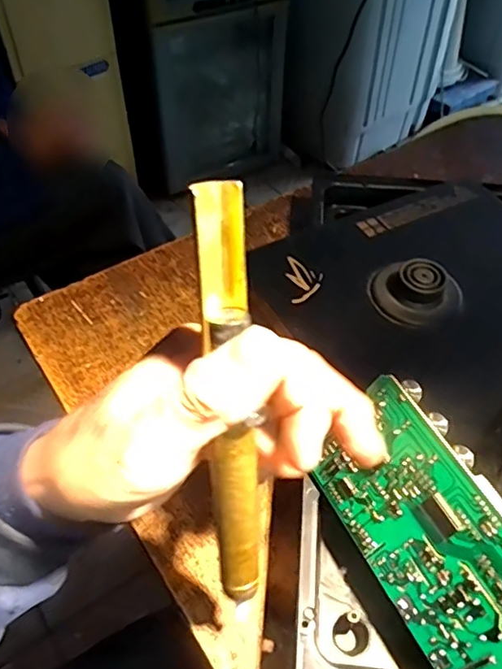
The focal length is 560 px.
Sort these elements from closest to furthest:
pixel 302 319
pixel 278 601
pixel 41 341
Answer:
pixel 278 601
pixel 41 341
pixel 302 319

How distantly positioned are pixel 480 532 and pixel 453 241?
274mm

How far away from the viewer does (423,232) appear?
446mm

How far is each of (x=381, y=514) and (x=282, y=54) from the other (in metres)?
1.593

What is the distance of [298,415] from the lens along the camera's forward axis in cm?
21.5

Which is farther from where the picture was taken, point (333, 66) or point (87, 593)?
point (333, 66)

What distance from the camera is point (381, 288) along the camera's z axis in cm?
35.3

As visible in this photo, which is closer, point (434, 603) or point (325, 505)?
point (434, 603)

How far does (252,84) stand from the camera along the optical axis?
1754 millimetres

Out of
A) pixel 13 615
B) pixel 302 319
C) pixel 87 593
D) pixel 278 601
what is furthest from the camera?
pixel 87 593

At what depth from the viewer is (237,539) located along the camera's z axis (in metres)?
0.228

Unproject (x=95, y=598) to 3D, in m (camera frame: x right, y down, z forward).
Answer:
(-0.280, 0.477, 0.956)

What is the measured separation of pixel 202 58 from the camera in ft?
5.207

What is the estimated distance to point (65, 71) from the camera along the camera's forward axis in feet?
4.044

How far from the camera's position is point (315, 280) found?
1.175 ft

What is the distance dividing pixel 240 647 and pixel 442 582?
105 mm

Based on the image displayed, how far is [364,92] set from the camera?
167.6 cm

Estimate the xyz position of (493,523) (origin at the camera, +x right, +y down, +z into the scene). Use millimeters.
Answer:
(98, 77, 224)

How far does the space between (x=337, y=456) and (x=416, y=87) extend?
71.25 inches

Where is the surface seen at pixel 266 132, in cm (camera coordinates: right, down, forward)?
(4.2, -57.5, 169.0)

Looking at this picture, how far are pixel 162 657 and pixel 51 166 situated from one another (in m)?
0.613

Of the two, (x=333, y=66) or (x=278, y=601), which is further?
(x=333, y=66)

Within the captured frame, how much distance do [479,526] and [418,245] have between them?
0.271 m
